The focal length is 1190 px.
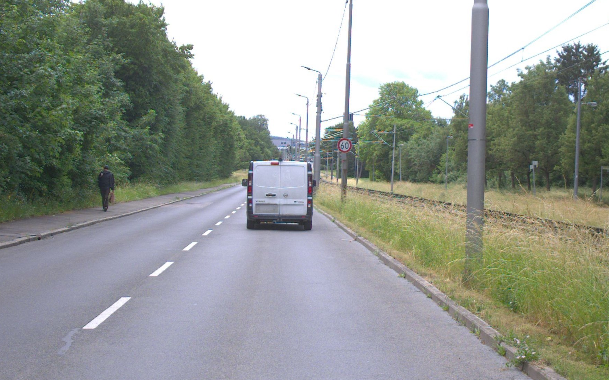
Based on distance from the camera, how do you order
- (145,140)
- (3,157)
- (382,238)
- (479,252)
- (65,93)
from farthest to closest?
(145,140)
(65,93)
(3,157)
(382,238)
(479,252)

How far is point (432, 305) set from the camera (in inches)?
541

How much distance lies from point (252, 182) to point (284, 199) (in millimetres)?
3952

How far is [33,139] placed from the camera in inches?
1336

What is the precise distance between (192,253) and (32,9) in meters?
14.8

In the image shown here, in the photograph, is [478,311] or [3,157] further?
[3,157]

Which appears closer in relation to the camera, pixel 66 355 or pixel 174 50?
pixel 66 355

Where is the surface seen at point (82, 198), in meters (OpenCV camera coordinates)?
(-7.74, 0.31, 41.26)

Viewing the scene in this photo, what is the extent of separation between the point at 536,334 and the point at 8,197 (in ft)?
72.8

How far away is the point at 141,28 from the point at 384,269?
2229 inches

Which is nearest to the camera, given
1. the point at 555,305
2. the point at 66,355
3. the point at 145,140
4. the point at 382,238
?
the point at 66,355

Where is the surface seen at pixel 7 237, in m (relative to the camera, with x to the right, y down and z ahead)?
(-6.32, 1.00, 25.25)

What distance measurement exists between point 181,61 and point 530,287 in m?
67.3

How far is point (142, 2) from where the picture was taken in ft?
247

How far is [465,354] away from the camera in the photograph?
10.00 m

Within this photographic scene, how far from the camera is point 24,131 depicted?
3453 centimetres

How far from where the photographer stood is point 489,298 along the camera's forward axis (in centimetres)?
1342

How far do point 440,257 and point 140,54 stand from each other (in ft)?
186

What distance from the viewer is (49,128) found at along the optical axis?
36.4 metres

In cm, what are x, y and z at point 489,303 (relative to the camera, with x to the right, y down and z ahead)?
(201, 123, 1294)

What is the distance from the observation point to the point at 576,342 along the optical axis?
1009cm

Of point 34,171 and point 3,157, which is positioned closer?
point 3,157

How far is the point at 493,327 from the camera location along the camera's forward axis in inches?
438
